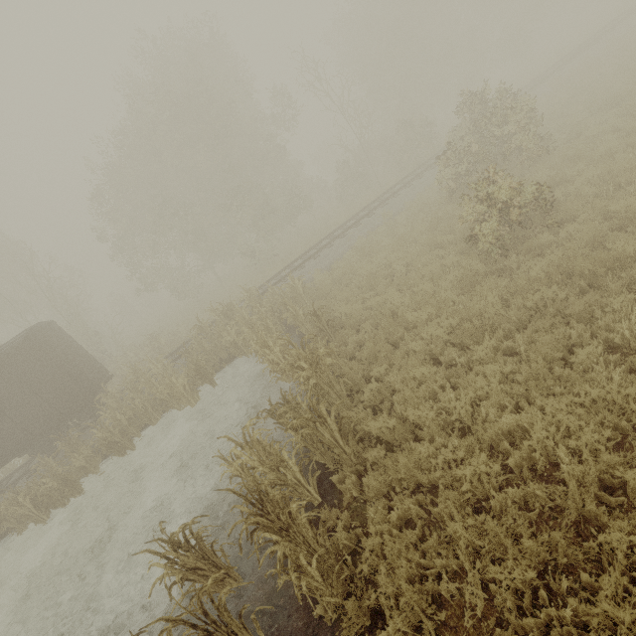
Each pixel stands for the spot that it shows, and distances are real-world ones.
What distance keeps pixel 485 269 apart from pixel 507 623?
23.7 ft

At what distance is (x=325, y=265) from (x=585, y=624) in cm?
1430

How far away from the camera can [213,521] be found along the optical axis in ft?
23.5

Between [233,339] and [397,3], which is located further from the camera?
[397,3]

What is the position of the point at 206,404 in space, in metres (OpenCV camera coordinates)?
(-4.28, 3.33, 12.18)

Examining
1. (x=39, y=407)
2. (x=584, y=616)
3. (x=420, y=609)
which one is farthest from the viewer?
(x=39, y=407)

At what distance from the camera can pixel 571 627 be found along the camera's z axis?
9.77 feet

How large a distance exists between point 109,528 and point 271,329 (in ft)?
24.8

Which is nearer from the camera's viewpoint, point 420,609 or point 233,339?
point 420,609

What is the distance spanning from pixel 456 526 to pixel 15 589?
43.8ft

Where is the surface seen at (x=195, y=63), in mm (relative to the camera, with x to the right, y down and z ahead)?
(-9341, -19400, 24203)

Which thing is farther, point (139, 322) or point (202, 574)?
point (139, 322)

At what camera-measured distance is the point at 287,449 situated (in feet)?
25.0

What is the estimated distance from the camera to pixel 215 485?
8.12 meters

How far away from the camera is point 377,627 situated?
4.02 metres

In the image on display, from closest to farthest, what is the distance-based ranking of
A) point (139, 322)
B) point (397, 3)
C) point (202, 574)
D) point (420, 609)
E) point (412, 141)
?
point (420, 609)
point (202, 574)
point (412, 141)
point (397, 3)
point (139, 322)

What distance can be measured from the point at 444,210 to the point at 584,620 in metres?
12.5

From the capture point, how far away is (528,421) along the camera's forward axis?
4.72 metres

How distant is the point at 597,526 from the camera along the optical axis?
145 inches

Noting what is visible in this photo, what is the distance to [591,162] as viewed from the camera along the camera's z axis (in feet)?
32.4

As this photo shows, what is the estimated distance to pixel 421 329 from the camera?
7.89 meters
